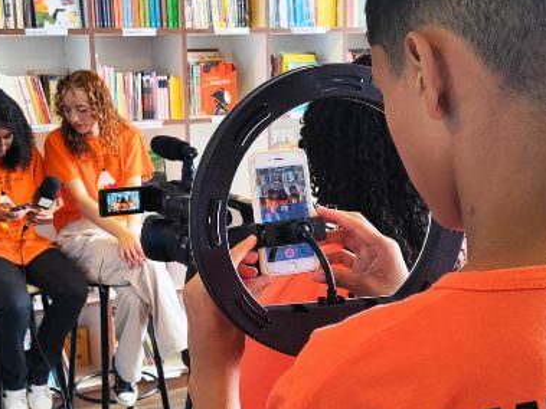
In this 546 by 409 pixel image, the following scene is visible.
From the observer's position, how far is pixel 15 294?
106 inches

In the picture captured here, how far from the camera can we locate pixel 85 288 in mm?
2896

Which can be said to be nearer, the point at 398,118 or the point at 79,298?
the point at 398,118

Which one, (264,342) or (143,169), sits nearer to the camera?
(264,342)

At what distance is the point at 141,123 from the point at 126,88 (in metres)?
0.17

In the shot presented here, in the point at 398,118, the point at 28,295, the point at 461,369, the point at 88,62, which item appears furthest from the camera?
the point at 88,62

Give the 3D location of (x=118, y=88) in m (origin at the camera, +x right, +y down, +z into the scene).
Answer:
(-0.67, -0.50, 3.38)

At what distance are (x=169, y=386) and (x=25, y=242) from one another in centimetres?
99

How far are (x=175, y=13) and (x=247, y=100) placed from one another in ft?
9.54

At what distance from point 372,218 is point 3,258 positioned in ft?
7.47

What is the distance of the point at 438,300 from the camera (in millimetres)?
511

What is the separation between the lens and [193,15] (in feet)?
11.5

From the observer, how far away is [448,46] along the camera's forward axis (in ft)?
1.74

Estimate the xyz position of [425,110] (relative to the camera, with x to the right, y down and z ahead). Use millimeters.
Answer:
(102, -63, 544)

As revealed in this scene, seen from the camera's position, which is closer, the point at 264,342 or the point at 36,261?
the point at 264,342

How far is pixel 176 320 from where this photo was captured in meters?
3.08

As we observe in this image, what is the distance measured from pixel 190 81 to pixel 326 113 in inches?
110

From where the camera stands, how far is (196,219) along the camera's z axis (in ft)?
2.10

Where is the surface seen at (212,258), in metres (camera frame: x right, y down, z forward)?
(-0.05, 0.05, 0.65)

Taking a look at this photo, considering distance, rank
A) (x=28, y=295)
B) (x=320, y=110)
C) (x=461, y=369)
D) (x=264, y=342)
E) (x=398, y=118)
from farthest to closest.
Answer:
(x=28, y=295), (x=320, y=110), (x=264, y=342), (x=398, y=118), (x=461, y=369)

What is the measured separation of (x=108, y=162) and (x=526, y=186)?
8.95 ft

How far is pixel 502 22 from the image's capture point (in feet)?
1.71

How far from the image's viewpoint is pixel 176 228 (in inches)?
33.5
